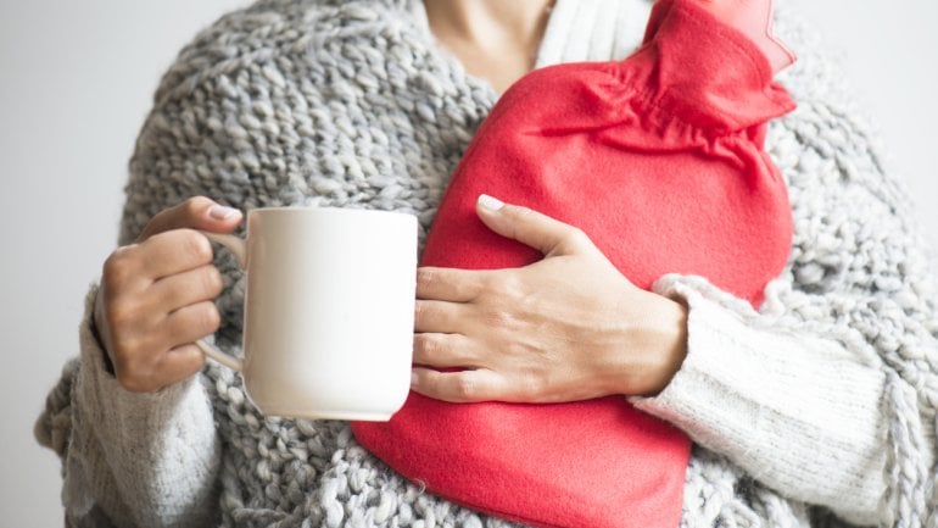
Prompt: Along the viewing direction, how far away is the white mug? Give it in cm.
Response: 77.2

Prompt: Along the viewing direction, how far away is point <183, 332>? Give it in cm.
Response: 86.0

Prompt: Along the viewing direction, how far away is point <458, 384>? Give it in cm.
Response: 89.4

